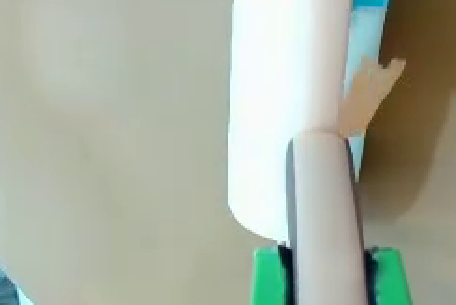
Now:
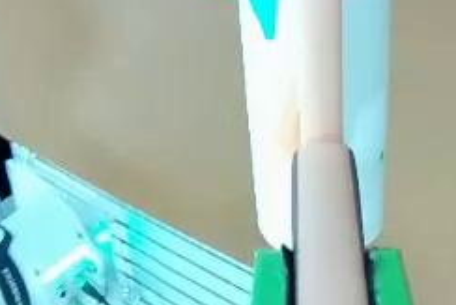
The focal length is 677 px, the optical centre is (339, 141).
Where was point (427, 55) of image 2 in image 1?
out of view
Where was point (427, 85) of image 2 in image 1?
out of view
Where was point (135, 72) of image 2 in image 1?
out of view
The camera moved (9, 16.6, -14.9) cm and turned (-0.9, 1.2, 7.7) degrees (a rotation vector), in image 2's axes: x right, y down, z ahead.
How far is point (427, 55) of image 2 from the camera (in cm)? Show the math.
In image 1: out of view, so can't triangulate
Depth ≈ 36.7 cm
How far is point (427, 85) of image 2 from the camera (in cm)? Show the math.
In image 1: out of view, so can't triangulate
Depth ≈ 37.5 cm
